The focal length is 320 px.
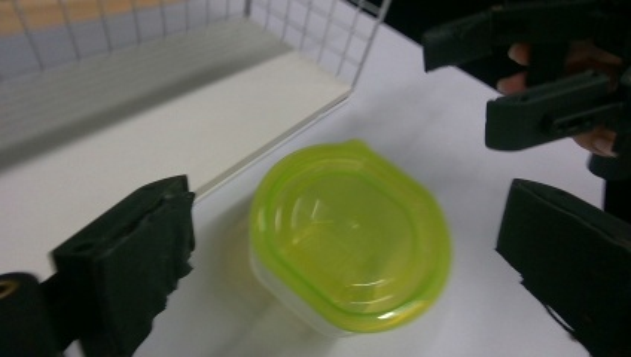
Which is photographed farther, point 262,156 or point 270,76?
point 270,76

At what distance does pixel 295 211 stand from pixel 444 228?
0.08 meters

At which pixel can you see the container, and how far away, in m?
[350,235], 0.163 m

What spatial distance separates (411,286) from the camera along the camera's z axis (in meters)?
0.15

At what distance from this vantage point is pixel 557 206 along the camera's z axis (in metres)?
0.07

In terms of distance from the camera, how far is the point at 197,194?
0.694 ft

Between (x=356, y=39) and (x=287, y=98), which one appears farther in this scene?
(x=356, y=39)

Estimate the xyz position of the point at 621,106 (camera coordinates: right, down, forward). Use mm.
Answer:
(111, -26, 116)

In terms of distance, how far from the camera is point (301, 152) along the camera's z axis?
17.8 centimetres

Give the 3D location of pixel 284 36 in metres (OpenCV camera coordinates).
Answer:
(-0.033, -0.161, 0.365)

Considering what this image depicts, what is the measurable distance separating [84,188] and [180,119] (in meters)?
0.08

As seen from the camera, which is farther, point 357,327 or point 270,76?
point 270,76

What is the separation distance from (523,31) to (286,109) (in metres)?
0.17

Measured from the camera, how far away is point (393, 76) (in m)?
0.39

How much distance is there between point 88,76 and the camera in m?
0.24

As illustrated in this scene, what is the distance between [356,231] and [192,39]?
25.2cm

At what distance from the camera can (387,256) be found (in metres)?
0.16

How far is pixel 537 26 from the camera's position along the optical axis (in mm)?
168
